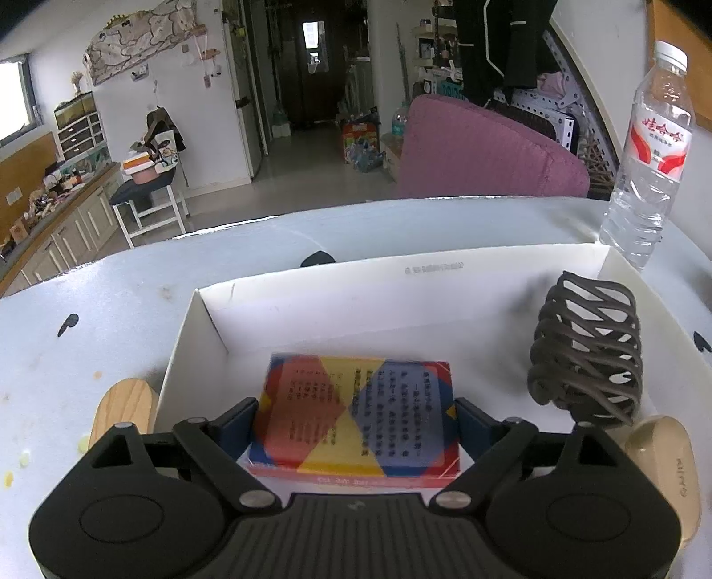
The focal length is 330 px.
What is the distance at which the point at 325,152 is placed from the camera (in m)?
2.731

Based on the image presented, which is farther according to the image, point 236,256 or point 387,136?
point 387,136

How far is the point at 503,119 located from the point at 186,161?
2379 millimetres

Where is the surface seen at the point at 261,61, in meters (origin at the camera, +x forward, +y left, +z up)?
(2.600, 0.997, 2.806)

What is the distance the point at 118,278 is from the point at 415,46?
2113mm

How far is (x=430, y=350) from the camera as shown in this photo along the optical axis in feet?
0.617

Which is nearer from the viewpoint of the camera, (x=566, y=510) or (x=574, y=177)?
(x=566, y=510)

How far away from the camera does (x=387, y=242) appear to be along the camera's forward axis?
10.70 inches

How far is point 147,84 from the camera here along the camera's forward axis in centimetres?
156.5

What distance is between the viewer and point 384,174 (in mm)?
2262

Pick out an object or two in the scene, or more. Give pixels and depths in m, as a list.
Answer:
- white tray (400, 276): 0.179 m
- colourful card box (356, 392): 0.150 m
- wooden block (122, 409): 0.145 m

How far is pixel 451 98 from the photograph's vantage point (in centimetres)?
77.0

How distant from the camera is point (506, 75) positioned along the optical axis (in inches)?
21.27

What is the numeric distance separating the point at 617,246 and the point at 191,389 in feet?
1.129

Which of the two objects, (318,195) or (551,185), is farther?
(318,195)

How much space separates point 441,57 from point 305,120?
2930mm

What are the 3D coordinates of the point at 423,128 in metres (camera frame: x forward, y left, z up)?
(0.870, -0.206, 0.597)

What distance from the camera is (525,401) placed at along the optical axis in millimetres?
160
